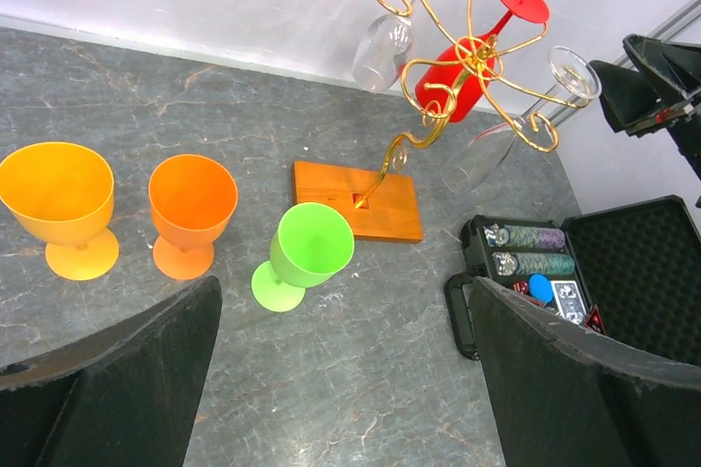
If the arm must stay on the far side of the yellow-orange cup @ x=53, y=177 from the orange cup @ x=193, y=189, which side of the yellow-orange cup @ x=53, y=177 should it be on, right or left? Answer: Left
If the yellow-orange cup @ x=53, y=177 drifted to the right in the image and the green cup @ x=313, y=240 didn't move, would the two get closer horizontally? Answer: Yes
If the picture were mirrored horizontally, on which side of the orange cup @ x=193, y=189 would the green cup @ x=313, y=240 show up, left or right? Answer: Left
